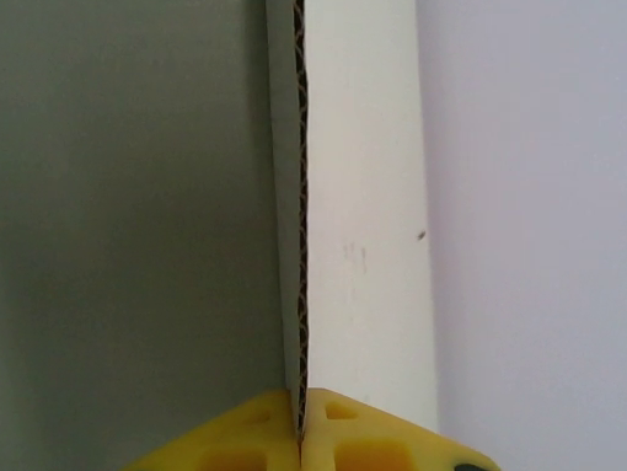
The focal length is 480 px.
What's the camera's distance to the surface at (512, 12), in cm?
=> 36.5 cm
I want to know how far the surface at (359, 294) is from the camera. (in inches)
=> 14.6 in
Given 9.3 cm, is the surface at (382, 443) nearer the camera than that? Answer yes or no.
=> Yes
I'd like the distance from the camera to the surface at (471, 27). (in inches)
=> 15.1 in
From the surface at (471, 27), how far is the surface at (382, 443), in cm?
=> 38.5 cm
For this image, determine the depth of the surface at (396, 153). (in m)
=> 0.403 m
